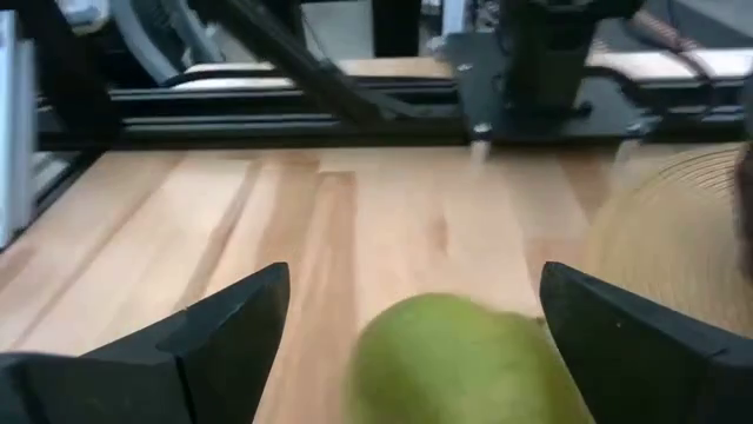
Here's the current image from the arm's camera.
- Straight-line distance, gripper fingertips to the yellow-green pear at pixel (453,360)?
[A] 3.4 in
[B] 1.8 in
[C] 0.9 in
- C
